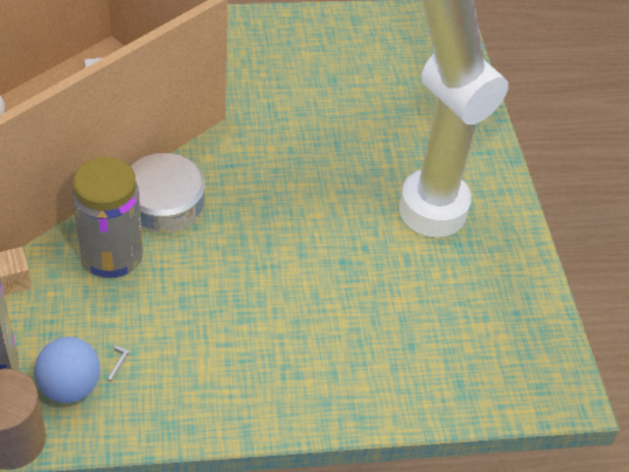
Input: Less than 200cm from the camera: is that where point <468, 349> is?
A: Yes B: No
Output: A
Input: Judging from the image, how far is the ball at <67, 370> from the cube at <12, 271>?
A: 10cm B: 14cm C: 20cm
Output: B
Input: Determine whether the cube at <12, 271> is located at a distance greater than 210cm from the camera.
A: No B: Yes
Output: A
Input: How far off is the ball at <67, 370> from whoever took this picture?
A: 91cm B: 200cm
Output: A
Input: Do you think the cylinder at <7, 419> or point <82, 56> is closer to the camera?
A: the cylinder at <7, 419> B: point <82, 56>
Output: A
